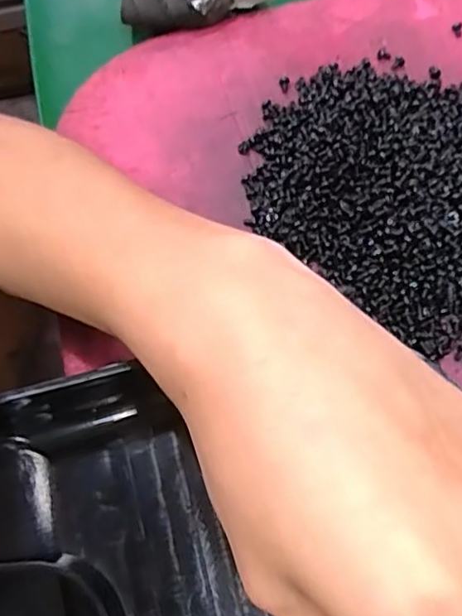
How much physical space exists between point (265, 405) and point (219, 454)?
18 mm

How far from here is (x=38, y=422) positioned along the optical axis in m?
0.224

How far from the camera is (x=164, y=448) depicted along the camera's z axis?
231mm

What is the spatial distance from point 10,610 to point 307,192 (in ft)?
1.011

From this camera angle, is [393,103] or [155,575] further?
[393,103]

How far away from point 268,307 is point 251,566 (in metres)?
0.067

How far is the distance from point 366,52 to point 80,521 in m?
0.236

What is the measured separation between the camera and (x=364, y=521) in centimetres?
13.9

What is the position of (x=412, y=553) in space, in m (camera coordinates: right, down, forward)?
(0.040, 0.053, 0.136)

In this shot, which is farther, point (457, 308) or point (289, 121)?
point (289, 121)

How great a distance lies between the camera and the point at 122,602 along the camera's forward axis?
0.726 ft

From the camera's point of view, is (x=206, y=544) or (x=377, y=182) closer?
(x=206, y=544)

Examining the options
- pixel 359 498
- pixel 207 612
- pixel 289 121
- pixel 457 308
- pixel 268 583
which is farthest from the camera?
pixel 289 121

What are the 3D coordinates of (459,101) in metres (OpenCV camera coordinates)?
(0.103, -0.093, 0.269)

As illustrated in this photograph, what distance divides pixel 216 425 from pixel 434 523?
2.14 inches

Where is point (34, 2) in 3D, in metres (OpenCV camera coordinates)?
(-0.100, -0.156, 0.307)

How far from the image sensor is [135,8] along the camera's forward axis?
288 millimetres

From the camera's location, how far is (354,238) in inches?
9.84

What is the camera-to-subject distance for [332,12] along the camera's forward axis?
0.289m

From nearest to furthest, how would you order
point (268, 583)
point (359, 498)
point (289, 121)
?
point (359, 498) < point (268, 583) < point (289, 121)

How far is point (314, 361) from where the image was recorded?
0.150m

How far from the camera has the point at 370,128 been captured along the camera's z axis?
0.851ft
